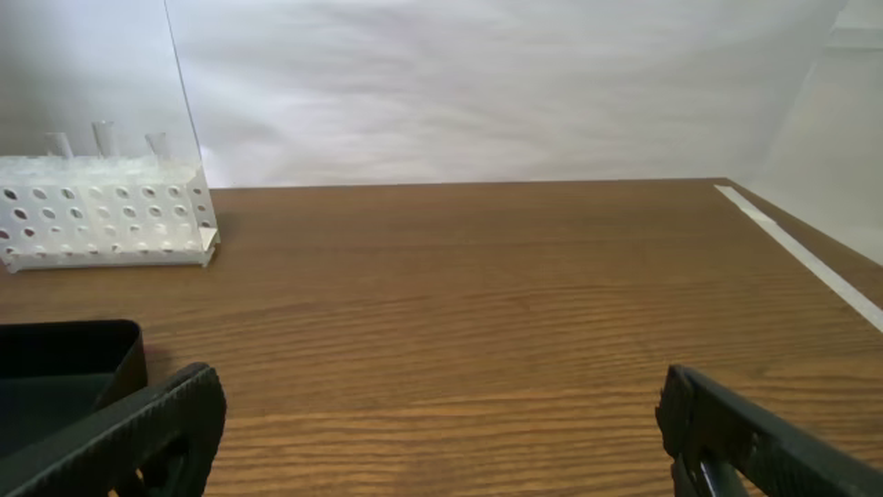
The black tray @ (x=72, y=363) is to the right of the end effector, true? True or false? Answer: False
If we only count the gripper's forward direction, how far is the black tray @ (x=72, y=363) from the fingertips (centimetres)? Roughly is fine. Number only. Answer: 13
